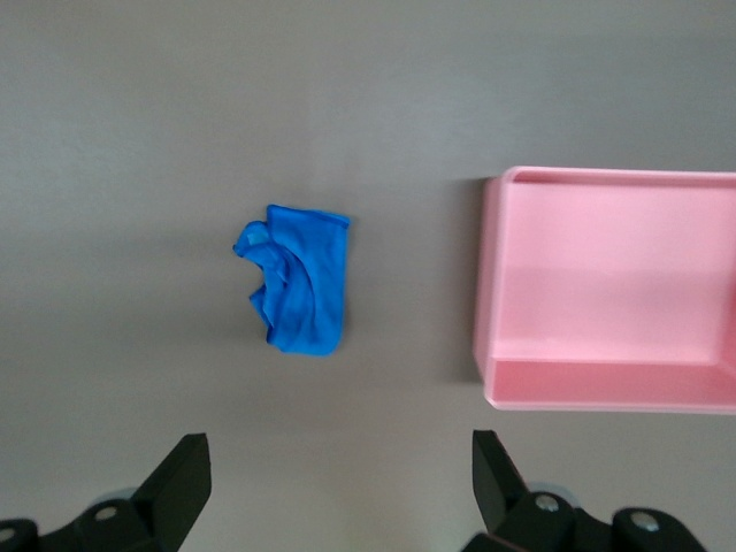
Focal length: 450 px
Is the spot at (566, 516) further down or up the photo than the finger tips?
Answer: The spot at (566, 516) is further down in the photo.
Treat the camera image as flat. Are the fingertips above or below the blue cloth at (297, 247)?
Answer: The fingertips appear below the blue cloth at (297, 247) in the camera image.
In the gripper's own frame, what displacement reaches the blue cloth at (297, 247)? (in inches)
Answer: Go 2.6 inches left, 2.1 inches up and 13.2 inches forward.
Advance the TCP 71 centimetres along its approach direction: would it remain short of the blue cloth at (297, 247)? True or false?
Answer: False
